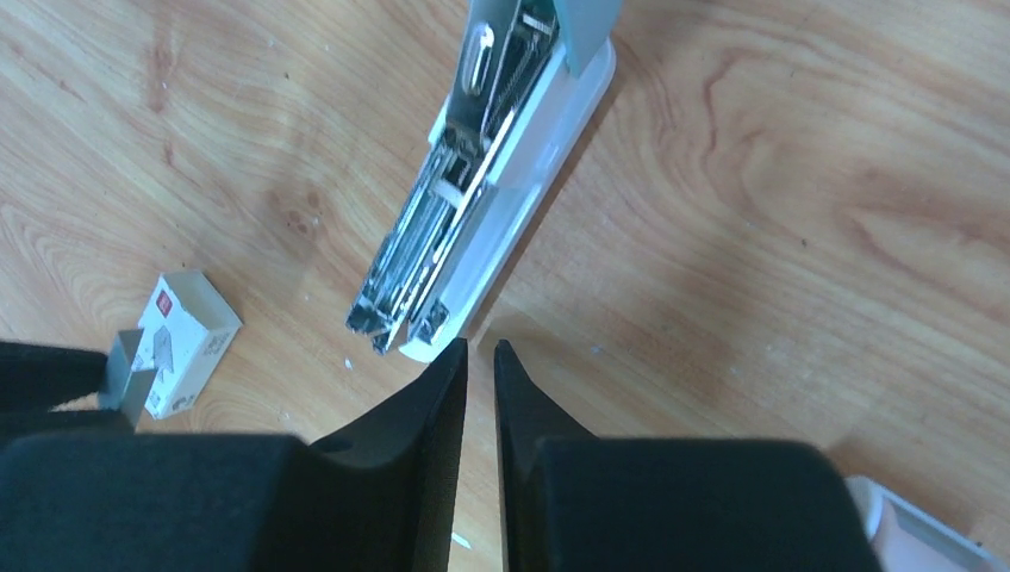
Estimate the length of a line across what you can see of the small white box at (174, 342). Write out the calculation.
Actual span ≈ 3.3 cm
Edge pixels: (139, 322), (215, 367)
Span in pixels = √((215 - 139)² + (367 - 322)²) = 88 px
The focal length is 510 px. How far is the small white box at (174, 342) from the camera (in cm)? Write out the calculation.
Depth = focal length × actual span / span in pixels = 510 × 3.3 / 88 = 19.1 cm
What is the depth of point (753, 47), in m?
0.117
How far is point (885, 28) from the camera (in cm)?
10.7
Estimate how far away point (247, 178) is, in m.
0.189
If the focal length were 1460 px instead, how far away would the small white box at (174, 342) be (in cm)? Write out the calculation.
Depth = focal length × actual span / span in pixels = 1460 × 3.3 / 88 = 54.8 cm
